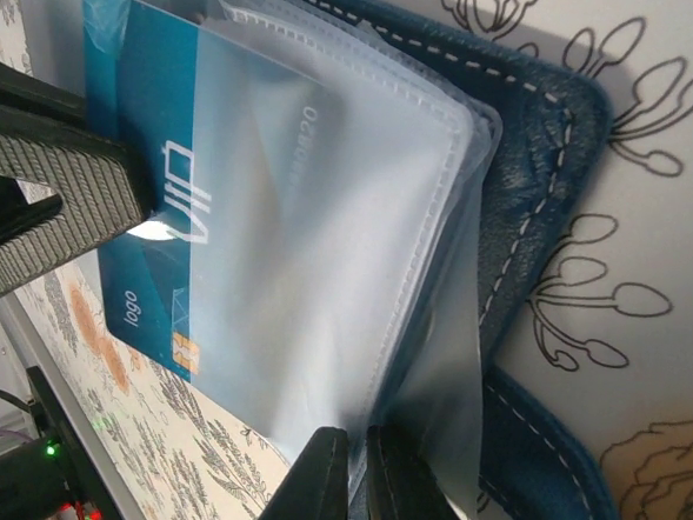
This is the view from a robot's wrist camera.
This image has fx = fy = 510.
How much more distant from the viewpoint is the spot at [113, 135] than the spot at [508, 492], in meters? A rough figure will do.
0.02
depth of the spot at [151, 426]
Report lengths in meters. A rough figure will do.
0.23
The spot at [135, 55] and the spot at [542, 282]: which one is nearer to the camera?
spot at [542, 282]
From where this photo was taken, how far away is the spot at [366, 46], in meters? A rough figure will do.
0.07
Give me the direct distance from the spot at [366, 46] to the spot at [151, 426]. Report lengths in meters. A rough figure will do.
0.22
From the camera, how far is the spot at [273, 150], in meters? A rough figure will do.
0.08
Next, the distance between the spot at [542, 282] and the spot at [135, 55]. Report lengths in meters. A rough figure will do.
0.08
